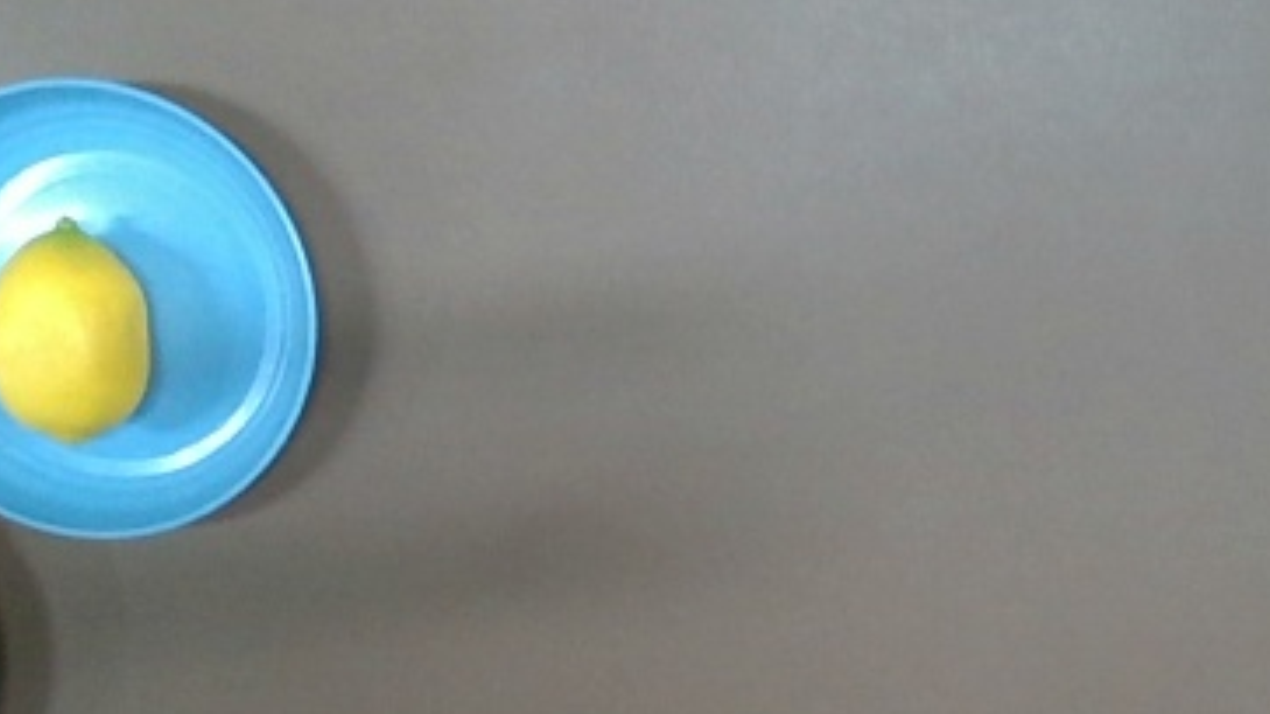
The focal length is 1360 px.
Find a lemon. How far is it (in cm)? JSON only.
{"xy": [68, 334], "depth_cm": 54.0}
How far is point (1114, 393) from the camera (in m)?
0.61
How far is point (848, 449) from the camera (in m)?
0.61
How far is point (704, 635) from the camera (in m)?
0.63
